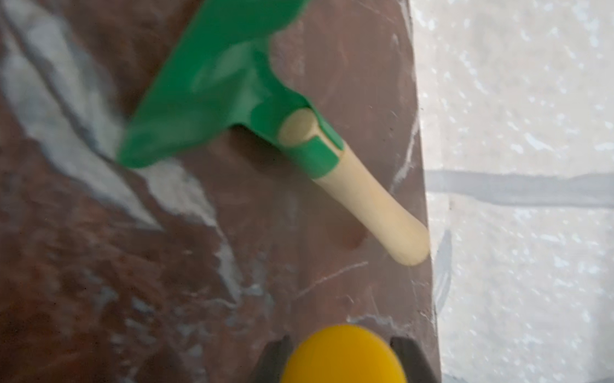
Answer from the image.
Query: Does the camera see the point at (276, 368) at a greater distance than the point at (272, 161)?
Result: Nope.
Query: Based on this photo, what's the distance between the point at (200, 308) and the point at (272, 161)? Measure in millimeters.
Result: 47 millimeters.
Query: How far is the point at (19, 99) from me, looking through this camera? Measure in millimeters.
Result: 72 millimeters.
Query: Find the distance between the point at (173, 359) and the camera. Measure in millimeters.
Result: 106 millimeters.
